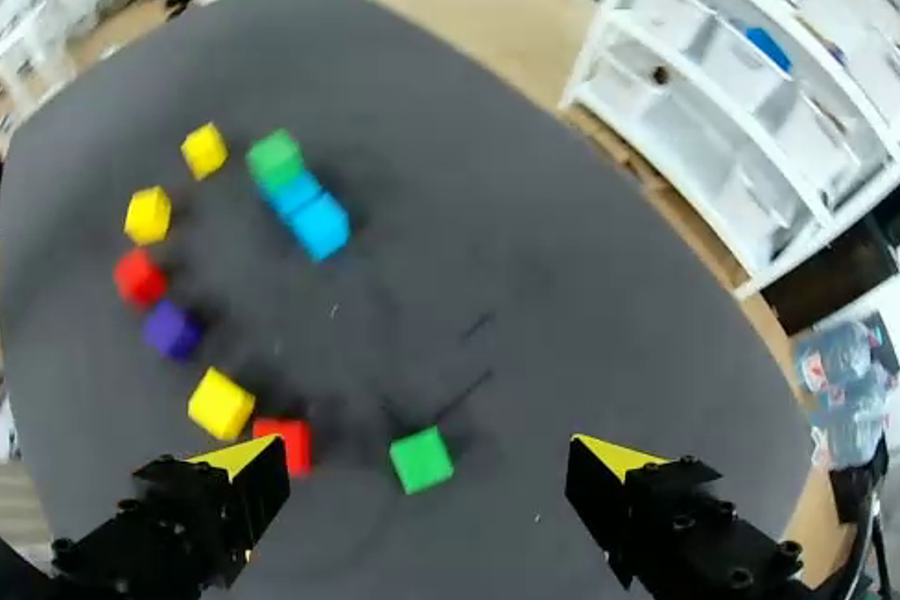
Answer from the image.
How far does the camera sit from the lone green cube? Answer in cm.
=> 22.1 cm.
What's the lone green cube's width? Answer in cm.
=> 3.3 cm.
